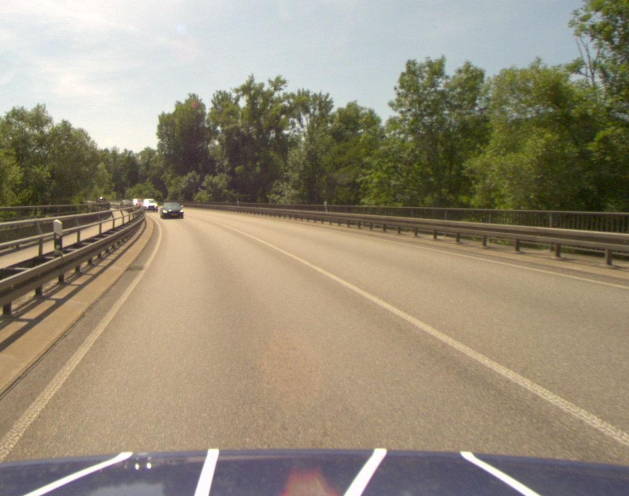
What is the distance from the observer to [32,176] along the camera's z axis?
157 feet

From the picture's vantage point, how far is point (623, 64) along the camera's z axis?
19.5 m

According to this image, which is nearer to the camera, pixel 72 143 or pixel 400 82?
pixel 400 82

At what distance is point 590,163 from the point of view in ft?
62.5

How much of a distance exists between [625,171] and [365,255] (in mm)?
9591

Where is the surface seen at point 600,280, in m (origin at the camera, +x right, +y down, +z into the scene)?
(4.89, 0.51, 10.15)

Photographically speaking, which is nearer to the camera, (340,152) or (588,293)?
(588,293)

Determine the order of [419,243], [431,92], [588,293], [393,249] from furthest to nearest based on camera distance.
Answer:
[431,92] > [419,243] > [393,249] > [588,293]

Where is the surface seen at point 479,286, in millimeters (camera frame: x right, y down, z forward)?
(2785, 635, 9759)

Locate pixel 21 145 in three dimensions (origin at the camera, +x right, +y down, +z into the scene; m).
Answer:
(-32.47, -11.19, 48.45)

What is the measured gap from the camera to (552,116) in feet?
69.4

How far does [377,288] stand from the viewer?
371 inches

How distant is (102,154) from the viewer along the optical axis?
55.7 metres

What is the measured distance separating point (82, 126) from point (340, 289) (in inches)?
2196

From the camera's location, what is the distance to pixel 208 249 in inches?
637

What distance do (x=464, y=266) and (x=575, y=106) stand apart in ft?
38.0

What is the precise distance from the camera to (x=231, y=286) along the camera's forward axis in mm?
9395

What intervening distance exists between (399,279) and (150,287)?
4.91 m

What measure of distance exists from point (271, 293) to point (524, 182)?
13401 millimetres

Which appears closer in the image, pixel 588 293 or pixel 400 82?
pixel 588 293

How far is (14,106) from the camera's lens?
5058 centimetres

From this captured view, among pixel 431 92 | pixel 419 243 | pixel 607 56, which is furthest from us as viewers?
pixel 431 92

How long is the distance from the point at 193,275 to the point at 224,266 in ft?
5.78
